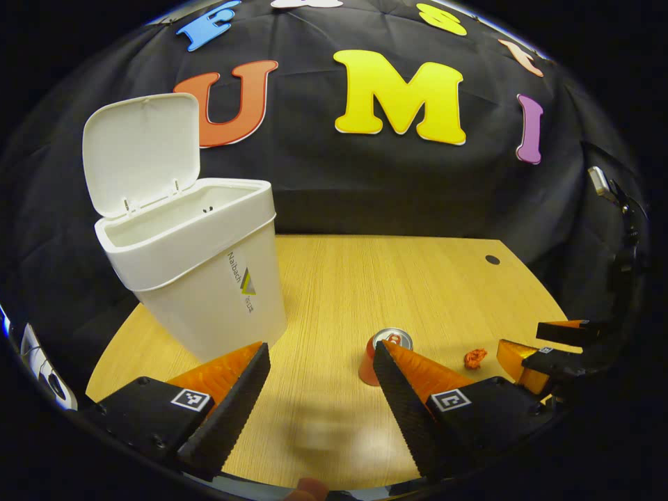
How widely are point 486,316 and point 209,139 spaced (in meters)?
0.798

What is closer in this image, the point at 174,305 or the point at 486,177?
the point at 174,305

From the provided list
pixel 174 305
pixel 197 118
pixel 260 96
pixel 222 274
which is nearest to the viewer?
pixel 174 305

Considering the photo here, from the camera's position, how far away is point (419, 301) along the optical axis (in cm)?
43.1

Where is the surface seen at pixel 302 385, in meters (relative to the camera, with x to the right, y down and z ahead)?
(-0.046, 0.233, 0.277)

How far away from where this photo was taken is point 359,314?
40.9 centimetres

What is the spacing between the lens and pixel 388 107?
39.3 cm

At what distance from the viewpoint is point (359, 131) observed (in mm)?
431

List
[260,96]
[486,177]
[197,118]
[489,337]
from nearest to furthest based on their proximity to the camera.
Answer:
[197,118] → [489,337] → [260,96] → [486,177]

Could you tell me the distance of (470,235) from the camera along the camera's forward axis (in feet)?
2.044

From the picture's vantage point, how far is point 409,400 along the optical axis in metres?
0.076

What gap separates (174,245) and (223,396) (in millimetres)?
130

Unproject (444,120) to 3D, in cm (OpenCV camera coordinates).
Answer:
(26.7, -35.6, 39.8)

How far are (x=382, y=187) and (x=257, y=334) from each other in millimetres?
451

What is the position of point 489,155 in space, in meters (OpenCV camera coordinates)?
(0.413, -0.288, 0.430)

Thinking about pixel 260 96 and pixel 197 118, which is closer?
pixel 197 118

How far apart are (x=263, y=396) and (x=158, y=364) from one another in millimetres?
212

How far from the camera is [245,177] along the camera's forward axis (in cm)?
48.9

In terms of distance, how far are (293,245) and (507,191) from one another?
663 millimetres

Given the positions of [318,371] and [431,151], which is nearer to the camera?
[318,371]

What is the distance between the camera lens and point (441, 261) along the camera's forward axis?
0.547 meters

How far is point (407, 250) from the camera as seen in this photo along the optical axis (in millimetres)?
591

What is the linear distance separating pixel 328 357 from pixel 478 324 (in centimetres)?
30.9
